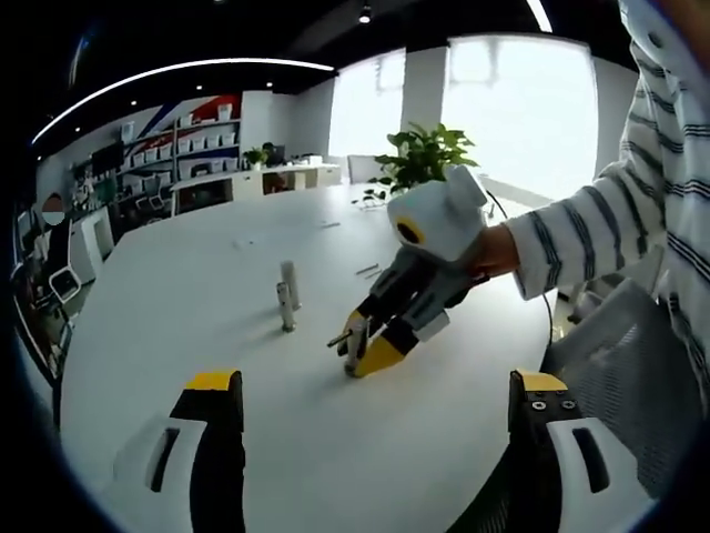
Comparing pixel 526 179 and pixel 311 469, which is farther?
pixel 526 179

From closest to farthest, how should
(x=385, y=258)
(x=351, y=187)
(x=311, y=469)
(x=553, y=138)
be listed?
(x=311, y=469)
(x=385, y=258)
(x=351, y=187)
(x=553, y=138)

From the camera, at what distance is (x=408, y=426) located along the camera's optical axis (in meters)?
0.174

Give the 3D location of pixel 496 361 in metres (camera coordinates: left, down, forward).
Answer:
(-0.153, 0.110, 0.243)

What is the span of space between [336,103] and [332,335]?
4.546 meters

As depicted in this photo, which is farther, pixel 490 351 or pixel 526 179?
pixel 526 179

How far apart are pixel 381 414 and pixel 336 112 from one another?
4.572 metres

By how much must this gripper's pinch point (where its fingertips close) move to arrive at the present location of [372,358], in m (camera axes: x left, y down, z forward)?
(0.003, 0.018, 0.083)

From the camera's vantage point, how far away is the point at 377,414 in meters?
0.184

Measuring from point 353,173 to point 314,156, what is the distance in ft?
7.816

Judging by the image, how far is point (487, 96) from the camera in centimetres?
176.7

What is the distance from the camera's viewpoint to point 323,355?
0.243 m

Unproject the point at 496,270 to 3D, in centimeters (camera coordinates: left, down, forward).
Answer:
(-12.2, -0.1, 20.8)

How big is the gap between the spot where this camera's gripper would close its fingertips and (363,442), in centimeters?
9.5

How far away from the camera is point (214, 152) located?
12.013ft

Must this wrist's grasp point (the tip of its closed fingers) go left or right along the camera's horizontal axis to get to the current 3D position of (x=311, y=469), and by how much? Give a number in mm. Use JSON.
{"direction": "left", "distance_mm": 51}

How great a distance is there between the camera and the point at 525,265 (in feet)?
0.654

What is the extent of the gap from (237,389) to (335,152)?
443.4cm

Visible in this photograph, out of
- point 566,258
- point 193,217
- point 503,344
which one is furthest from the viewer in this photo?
point 193,217

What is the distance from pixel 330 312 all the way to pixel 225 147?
529.9 cm

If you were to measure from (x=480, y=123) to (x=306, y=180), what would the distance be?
2.525m

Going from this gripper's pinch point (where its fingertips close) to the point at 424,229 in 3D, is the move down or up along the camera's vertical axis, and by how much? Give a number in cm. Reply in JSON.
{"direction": "up", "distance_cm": 9.1}

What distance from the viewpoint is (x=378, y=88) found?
2.777 m

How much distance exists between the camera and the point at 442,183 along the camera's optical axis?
0.587 ft

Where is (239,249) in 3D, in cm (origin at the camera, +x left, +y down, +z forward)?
(29.7, -5.0, 46.5)

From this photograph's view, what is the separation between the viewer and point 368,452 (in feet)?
0.492

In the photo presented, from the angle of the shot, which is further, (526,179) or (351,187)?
(526,179)
